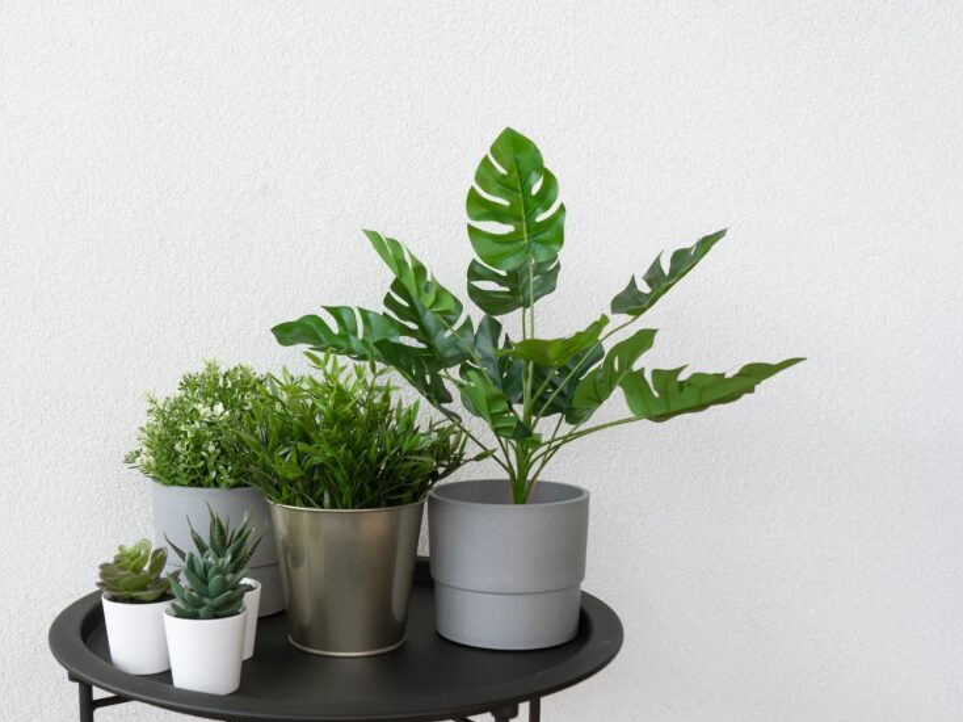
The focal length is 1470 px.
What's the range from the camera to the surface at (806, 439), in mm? 1489 millimeters
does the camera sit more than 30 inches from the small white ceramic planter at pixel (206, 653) Yes
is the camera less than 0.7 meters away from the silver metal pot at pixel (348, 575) No
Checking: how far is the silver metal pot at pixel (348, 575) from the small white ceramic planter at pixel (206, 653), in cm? 13.8 centimeters
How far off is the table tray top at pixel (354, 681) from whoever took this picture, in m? 1.126 meters
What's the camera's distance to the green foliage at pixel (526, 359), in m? 1.132 meters
